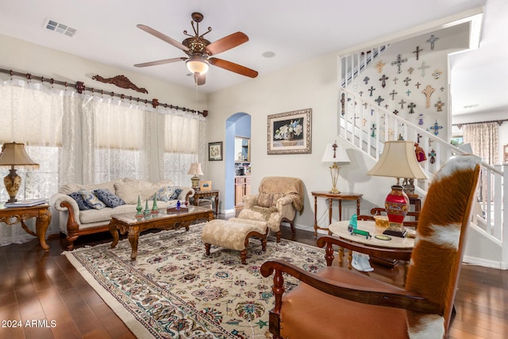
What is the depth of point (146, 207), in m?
3.27
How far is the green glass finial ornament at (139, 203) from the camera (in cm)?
325.5
